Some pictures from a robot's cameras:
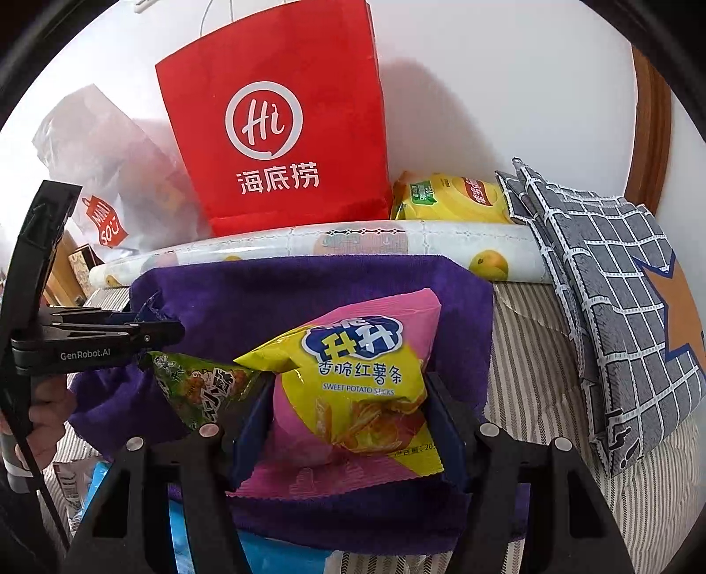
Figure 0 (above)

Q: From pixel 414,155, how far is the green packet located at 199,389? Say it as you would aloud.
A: Thirty-seven centimetres
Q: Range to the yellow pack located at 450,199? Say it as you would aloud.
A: Twenty-seven centimetres
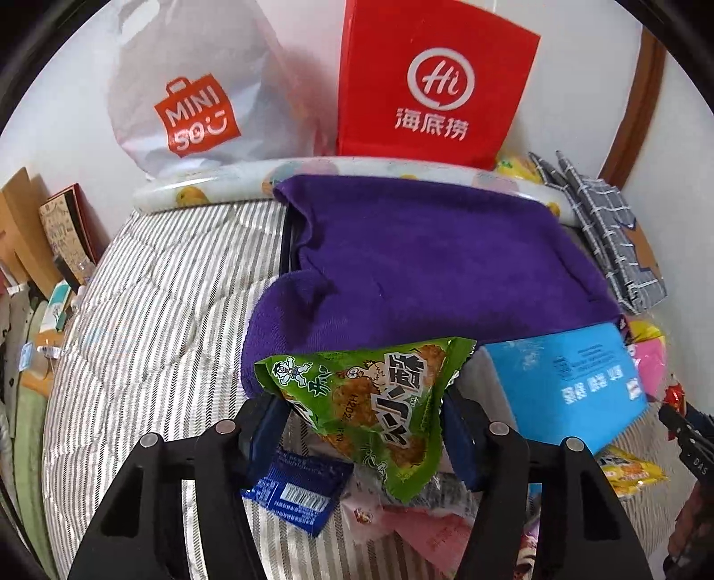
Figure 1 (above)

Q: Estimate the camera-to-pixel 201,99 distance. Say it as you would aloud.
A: Nineteen centimetres
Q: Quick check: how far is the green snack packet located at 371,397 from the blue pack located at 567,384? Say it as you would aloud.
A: Eleven centimetres
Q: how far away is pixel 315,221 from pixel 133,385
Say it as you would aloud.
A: Twenty-two centimetres
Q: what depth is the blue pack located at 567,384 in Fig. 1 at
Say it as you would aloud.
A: Twelve centimetres
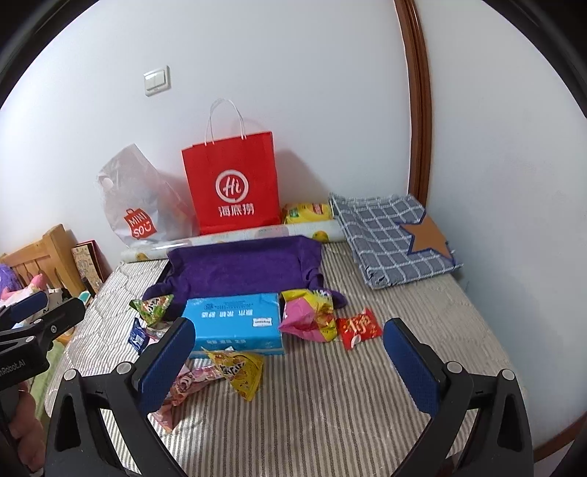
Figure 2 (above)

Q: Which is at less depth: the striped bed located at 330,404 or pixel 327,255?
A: The striped bed located at 330,404
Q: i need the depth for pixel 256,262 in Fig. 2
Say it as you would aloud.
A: Fifty-one centimetres
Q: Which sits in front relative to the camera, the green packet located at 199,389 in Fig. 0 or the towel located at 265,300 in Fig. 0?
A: The green packet
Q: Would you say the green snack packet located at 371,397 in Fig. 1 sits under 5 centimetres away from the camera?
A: No
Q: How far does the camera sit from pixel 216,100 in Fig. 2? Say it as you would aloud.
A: Fifty-one centimetres
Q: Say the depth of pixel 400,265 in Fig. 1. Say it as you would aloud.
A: Twenty-four centimetres
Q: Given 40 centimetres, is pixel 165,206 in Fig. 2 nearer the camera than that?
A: No
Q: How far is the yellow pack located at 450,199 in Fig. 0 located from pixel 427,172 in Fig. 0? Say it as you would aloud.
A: Ten centimetres
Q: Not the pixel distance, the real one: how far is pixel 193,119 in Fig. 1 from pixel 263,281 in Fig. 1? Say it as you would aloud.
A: Twenty-one centimetres
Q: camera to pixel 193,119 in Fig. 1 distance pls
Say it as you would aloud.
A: Twenty centimetres
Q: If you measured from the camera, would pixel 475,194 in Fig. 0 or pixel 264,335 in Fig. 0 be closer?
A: Pixel 264,335 in Fig. 0
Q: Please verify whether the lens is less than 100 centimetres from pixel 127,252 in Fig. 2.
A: Yes
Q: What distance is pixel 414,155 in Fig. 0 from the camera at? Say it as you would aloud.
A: Thirty-three centimetres
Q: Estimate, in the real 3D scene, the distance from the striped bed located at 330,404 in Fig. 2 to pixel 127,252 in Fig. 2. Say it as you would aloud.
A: Sixty-four centimetres
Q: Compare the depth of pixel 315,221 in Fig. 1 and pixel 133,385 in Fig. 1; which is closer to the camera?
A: Pixel 133,385 in Fig. 1
